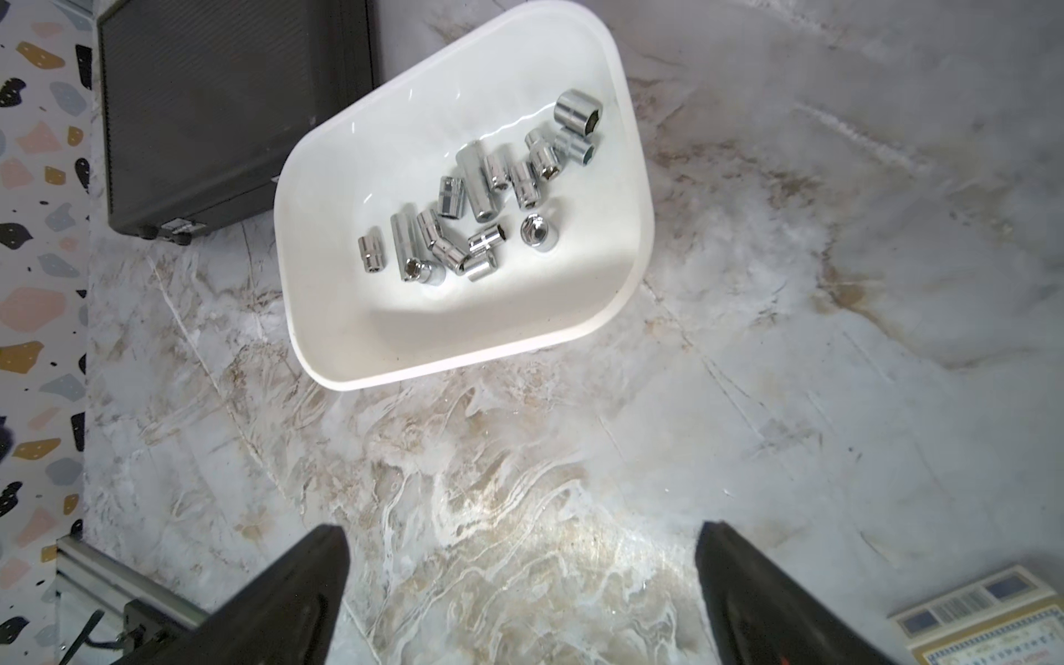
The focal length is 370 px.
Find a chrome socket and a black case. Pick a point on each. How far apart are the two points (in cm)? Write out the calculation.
Chrome socket: at (578, 109), depth ≈ 22.5 cm
Black case: at (223, 77), depth ≈ 29.6 cm
Difference across the image ≈ 27.9 cm
Depth difference = 29.6 − 22.5 = 7.1 cm
Distance = √(difference across the image² + depth difference²) = √(27.9² + 7.1²) = 28.8 cm
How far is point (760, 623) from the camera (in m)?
0.074
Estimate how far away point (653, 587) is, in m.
0.228
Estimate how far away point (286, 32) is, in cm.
26.8
